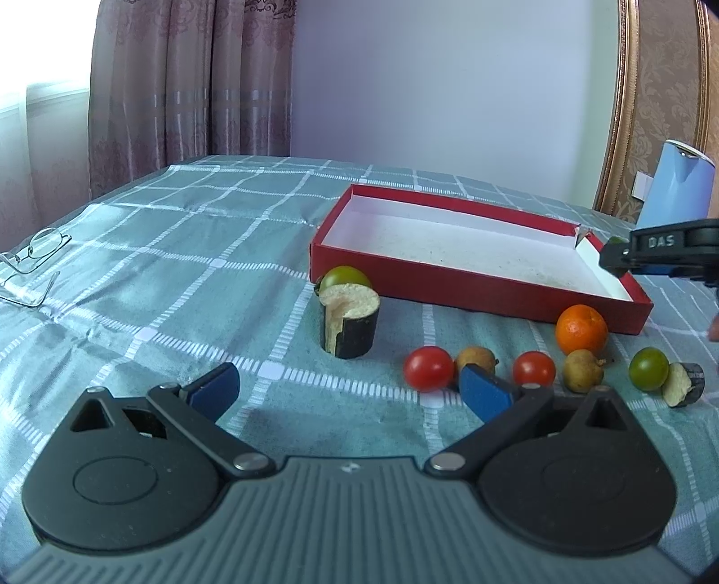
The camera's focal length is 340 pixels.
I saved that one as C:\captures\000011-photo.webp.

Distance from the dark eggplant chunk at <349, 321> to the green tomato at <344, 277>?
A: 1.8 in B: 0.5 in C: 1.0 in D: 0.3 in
A
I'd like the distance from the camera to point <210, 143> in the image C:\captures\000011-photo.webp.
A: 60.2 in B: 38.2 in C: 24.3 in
B
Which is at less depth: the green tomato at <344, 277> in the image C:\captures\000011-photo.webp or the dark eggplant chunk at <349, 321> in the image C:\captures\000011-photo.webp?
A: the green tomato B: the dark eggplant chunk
B
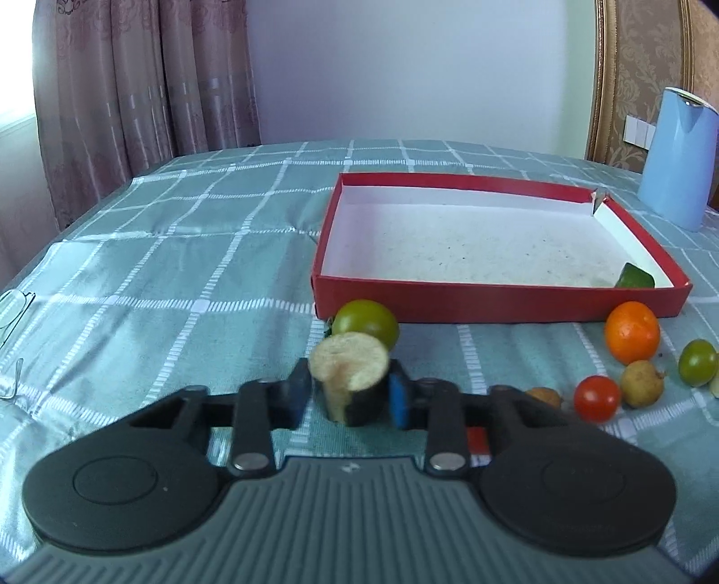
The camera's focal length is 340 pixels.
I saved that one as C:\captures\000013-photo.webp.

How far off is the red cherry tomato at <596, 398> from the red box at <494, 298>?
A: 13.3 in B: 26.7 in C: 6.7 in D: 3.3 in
D
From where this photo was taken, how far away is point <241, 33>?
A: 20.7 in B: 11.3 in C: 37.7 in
C
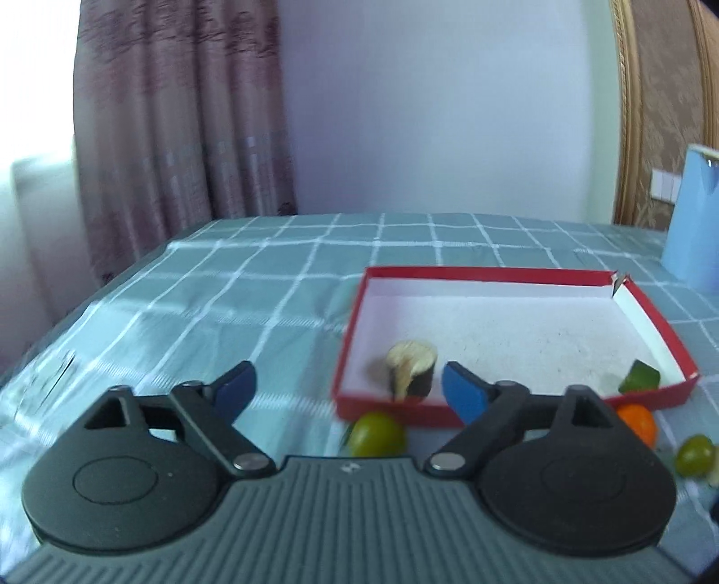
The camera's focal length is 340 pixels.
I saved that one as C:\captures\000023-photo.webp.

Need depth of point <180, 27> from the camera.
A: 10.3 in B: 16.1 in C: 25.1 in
C
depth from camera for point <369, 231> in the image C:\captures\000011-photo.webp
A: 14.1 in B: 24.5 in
A
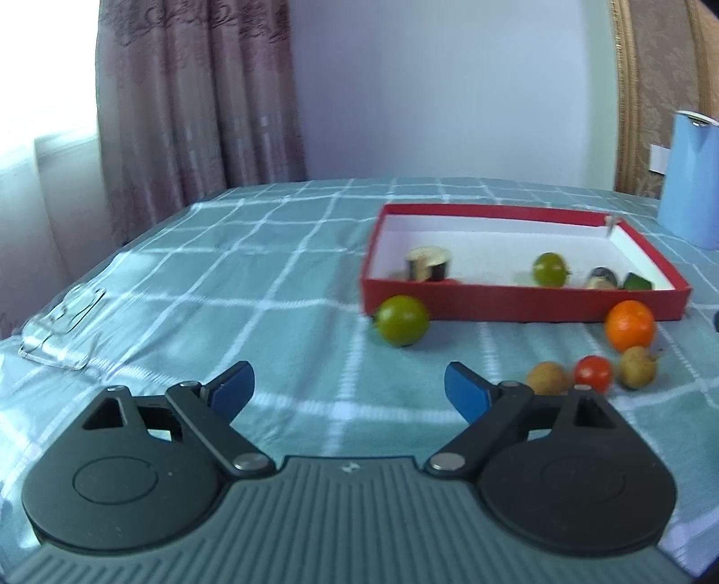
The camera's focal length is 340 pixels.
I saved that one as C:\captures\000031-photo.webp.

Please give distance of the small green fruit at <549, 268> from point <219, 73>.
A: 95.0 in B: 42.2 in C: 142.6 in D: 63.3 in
B
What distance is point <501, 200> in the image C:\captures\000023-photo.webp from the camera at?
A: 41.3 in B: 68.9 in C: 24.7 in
A
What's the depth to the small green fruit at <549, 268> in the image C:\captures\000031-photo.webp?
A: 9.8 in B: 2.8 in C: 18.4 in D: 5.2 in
A
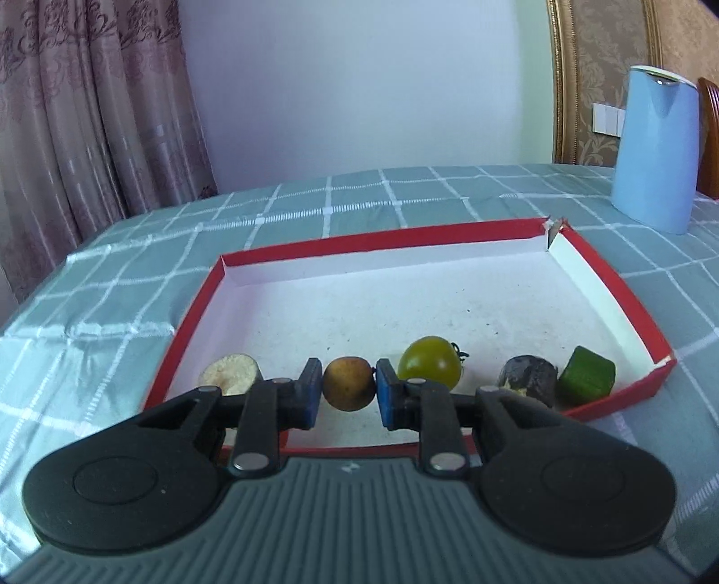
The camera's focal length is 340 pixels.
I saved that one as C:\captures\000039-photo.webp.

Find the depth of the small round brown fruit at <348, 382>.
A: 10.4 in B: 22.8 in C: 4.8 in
C
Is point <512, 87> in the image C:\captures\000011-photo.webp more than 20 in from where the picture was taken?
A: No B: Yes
B
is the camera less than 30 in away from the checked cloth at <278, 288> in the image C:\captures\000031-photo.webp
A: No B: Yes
B
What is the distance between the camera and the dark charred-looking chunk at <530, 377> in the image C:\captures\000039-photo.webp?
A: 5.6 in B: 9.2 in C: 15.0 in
A
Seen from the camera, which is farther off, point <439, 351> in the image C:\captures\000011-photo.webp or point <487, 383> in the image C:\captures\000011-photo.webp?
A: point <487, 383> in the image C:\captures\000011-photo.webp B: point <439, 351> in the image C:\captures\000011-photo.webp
B
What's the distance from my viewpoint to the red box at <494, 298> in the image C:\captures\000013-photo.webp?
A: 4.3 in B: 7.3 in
B
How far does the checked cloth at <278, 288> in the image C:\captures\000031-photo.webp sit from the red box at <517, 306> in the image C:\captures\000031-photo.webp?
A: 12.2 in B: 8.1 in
B
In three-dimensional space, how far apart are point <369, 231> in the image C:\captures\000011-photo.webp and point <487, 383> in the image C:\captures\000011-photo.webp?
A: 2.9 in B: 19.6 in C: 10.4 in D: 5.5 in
C
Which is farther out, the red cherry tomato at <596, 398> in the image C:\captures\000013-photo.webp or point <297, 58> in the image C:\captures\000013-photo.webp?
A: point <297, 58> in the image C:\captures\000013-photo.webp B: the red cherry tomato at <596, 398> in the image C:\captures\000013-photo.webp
A
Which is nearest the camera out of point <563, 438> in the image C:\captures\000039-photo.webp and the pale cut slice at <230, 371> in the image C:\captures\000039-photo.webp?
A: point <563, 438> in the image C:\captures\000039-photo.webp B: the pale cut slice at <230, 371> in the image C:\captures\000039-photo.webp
A
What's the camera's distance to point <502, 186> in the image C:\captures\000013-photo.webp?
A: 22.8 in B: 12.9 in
B
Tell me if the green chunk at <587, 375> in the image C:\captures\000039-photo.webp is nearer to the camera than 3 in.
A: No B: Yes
A
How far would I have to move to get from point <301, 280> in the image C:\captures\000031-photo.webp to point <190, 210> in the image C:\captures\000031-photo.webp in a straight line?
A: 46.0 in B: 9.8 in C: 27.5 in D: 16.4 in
D
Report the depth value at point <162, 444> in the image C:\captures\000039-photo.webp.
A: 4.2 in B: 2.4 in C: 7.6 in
B
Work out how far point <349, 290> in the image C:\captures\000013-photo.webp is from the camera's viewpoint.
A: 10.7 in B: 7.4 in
B
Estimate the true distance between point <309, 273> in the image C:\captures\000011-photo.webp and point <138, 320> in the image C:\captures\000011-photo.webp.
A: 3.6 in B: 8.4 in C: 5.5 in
C
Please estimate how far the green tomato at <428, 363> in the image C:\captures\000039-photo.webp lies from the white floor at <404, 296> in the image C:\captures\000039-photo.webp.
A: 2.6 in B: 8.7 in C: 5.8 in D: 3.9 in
D
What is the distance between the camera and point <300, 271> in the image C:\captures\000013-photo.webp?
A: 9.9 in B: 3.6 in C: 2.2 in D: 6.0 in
A
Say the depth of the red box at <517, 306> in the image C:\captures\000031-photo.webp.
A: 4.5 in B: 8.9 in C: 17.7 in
B
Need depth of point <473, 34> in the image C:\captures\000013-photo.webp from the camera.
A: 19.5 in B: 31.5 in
B
